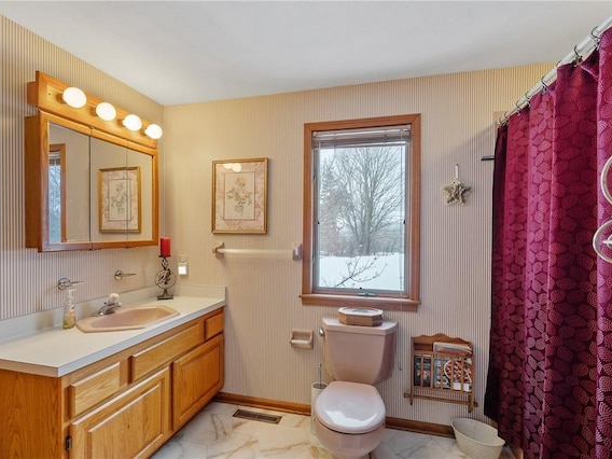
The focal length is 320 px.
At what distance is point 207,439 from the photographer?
2.06 metres

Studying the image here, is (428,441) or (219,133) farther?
(219,133)

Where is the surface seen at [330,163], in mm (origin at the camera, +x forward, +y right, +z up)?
(2366, 180, 486)

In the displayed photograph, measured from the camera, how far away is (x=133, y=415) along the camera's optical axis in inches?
66.4

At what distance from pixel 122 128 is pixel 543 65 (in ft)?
8.88

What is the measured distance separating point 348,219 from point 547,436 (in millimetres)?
1539

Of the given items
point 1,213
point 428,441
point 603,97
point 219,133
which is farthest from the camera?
point 219,133

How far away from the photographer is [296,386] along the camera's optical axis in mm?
2366

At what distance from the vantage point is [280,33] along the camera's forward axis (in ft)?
5.54

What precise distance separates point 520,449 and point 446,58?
2263 millimetres

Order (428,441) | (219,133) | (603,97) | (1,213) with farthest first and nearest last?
(219,133) → (428,441) → (1,213) → (603,97)

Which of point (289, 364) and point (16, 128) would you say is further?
point (289, 364)

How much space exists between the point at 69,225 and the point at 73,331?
58cm

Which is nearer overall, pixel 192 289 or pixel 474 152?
pixel 474 152

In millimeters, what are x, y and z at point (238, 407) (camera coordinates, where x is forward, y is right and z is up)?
(2439, -505, -1344)

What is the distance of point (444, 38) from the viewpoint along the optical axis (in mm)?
1718

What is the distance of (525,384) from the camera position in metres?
1.59

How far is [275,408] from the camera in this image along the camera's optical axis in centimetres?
239

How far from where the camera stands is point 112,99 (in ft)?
7.24

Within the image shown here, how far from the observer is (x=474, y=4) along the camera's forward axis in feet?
4.79

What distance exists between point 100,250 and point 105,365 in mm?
861

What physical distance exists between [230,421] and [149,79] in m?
2.41

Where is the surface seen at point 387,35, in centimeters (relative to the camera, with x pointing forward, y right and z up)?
(169, 43, 102)
